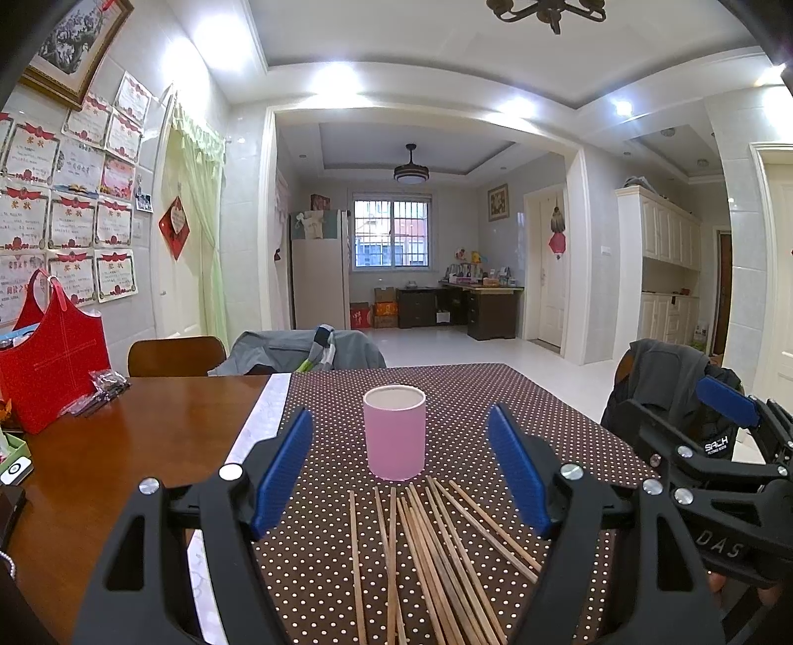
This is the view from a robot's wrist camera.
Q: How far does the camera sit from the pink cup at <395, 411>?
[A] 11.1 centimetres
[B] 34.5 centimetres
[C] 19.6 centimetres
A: [B]
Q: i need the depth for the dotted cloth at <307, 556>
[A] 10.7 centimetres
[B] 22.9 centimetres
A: [B]
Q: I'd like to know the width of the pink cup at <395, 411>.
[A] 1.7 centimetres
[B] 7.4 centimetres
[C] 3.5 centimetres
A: [B]
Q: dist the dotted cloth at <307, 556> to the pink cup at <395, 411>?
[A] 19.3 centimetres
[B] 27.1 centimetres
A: [A]
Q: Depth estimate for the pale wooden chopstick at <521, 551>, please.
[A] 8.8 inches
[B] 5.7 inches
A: [A]
